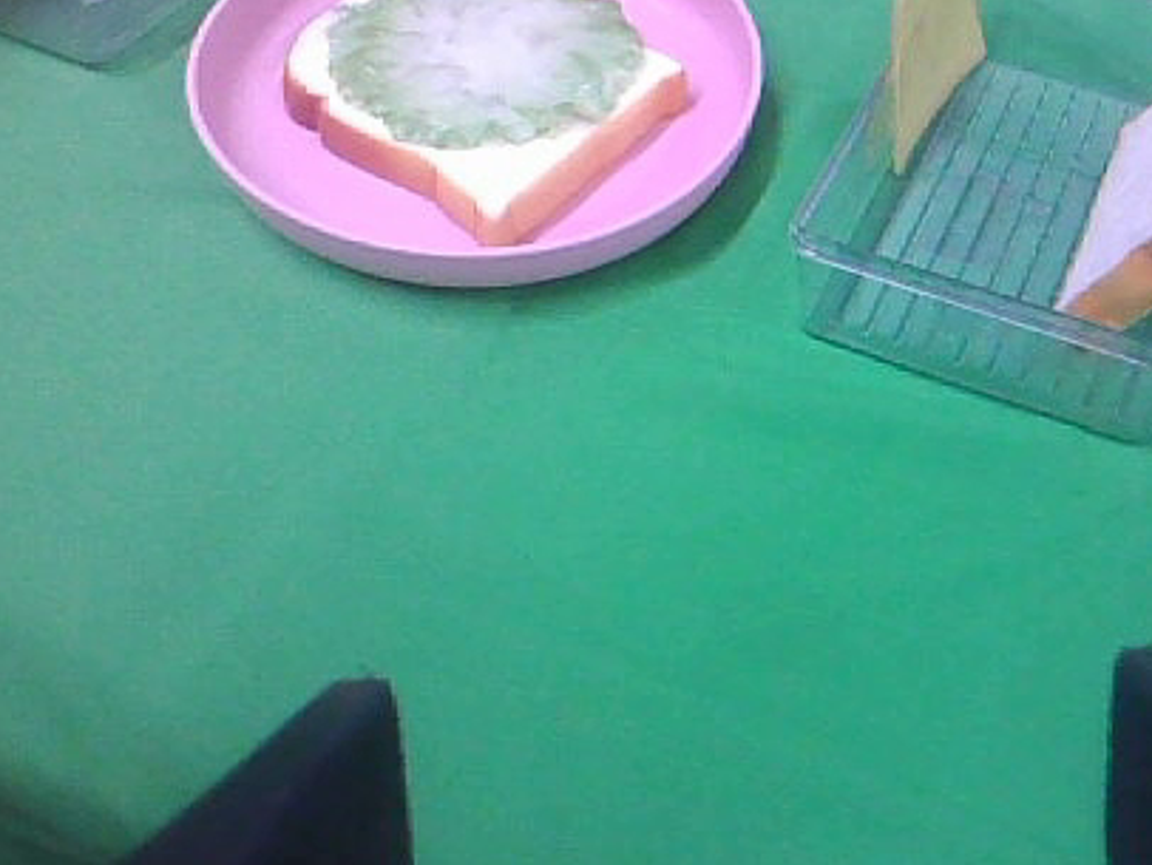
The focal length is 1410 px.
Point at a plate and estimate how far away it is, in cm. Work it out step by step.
Pixel: (330, 205)
Endpoints: (188, 90), (759, 90)
Apparent size = 759 - 188 = 571 px
Physical size ~ 20.1 cm
Distance from the camera = focal length * physical size / apparent size = 1410 * 20.1 / 571 = 49.6 cm
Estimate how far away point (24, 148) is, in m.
0.515
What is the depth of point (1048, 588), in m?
0.415
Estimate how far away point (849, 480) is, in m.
0.437
